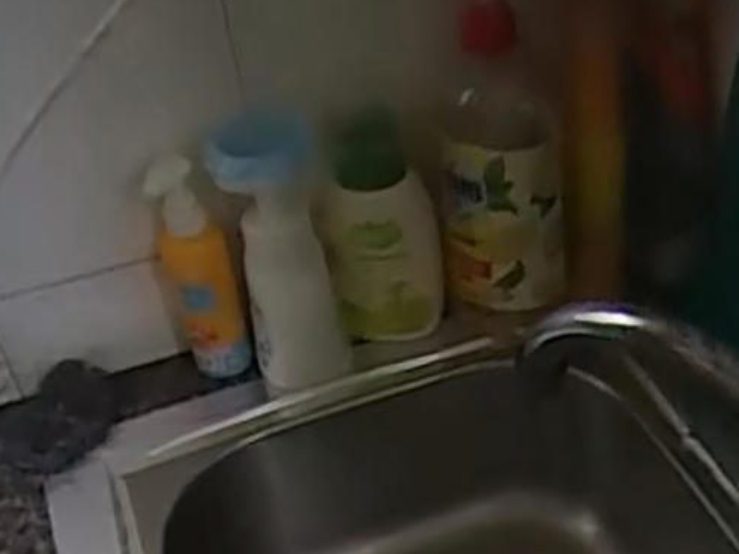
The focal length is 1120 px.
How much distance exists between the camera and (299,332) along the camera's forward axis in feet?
2.519

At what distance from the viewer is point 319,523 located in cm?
79.8

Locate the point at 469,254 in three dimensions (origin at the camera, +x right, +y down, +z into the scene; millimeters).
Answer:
(68, -15, 756)

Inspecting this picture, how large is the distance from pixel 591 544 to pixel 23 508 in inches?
15.17

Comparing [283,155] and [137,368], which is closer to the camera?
[283,155]

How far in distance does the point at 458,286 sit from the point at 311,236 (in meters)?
0.111

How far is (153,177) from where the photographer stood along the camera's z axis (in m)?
0.722

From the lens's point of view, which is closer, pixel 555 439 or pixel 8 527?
pixel 8 527

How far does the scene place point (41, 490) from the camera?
0.752 metres

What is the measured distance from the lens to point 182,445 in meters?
0.765

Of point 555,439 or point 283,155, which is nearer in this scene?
point 283,155

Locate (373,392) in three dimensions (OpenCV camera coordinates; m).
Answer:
(0.003, 0.082, 0.790)

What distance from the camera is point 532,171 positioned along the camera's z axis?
70.5cm

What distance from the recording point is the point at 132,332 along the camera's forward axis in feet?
2.650

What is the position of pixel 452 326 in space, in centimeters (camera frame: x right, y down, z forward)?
(6.0, 3.6, 79.7)

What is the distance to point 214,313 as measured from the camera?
77.3cm

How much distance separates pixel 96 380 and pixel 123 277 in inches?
3.38

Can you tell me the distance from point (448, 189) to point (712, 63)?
187 mm

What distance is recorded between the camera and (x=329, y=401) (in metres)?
0.782

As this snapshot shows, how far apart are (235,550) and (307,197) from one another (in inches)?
9.83

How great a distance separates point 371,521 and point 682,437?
24.1cm
